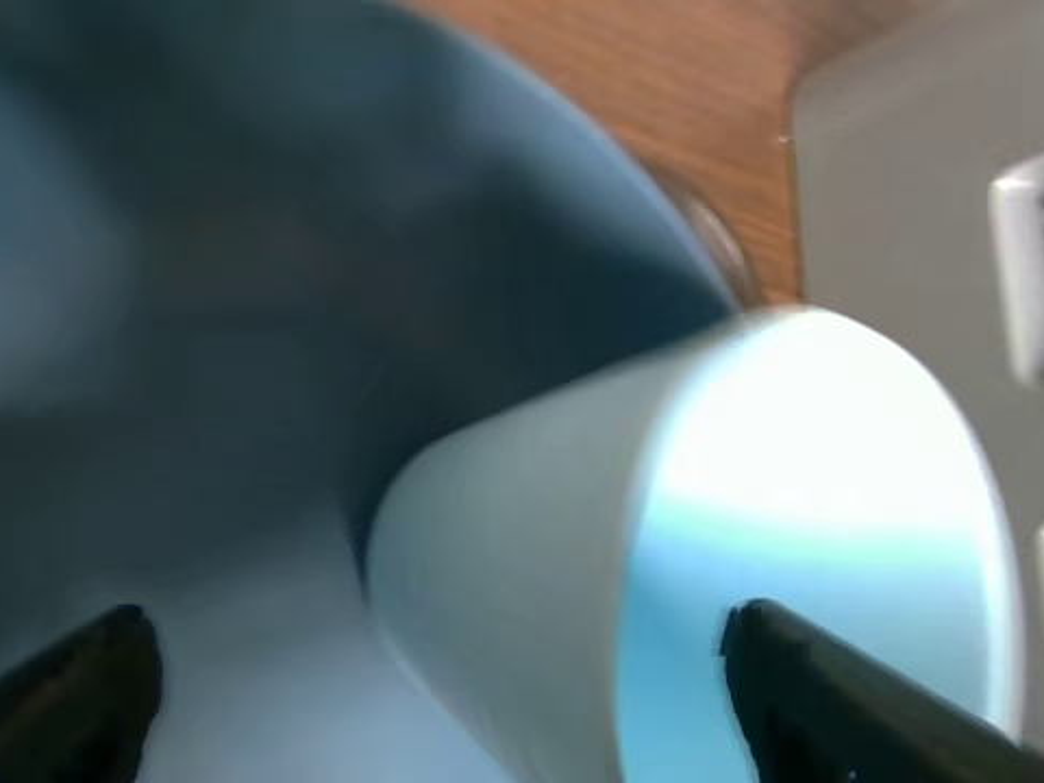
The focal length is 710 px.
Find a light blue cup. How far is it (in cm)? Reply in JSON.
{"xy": [757, 466], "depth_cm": 11.8}
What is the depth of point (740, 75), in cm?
24.7
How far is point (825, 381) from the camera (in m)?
0.104
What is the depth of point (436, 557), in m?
0.110
